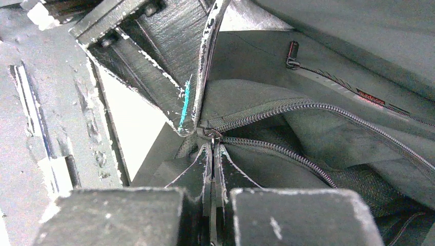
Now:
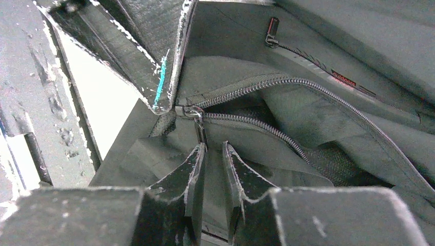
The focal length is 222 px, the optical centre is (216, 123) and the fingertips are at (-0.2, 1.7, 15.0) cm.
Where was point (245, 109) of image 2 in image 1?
[268, 130]
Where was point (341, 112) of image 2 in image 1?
[371, 136]
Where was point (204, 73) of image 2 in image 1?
[225, 96]
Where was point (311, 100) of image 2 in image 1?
[336, 124]
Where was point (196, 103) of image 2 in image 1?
[215, 127]
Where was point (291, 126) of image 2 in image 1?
[317, 148]
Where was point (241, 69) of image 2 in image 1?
[262, 93]
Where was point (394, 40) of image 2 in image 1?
[421, 56]
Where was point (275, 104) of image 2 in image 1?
[298, 127]
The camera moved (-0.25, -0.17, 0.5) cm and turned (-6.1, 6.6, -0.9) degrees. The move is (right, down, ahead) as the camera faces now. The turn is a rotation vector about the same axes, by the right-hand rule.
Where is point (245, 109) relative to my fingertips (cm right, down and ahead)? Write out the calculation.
Match in image 1: (268, 130)
Lens distortion: small
Without the rotation = (268, 130) rotated by (6.1, -6.6, 0.9) degrees = (242, 107)
Parallax in x = 242 - 245 = -3 px, too small to triangulate
Depth ≈ 18.9 cm
Right of the camera = (x - centre x) * depth / focal length = (245 - 216) * 18.9 / 222 = 2.5 cm
Down from the camera = (y - centre y) * depth / focal length = (109 - 123) * 18.9 / 222 = -1.2 cm
From the fingertips = (right, down, depth) - fingertips = (2.5, -1.2, 18.9) - (-0.2, 1.7, 15.0) = (2.7, -2.9, 3.9) cm
If I closed now, would that point be between the fingertips? no
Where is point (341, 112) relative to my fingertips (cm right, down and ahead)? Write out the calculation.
Match in image 1: (371, 136)
Lens distortion: small
Without the rotation = (371, 136) rotated by (6.1, -6.6, 0.9) degrees = (335, 114)
Parallax in x = 335 - 341 = -6 px, too small to triangulate
Depth ≈ 16.8 cm
Right of the camera ≈ 9.6 cm
Down from the camera ≈ -0.9 cm
From the fingertips = (right, down, depth) - fingertips = (9.6, -0.9, 16.8) - (-0.2, 1.7, 15.0) = (9.8, -2.6, 1.8) cm
If I closed now, would that point be between the fingertips? no
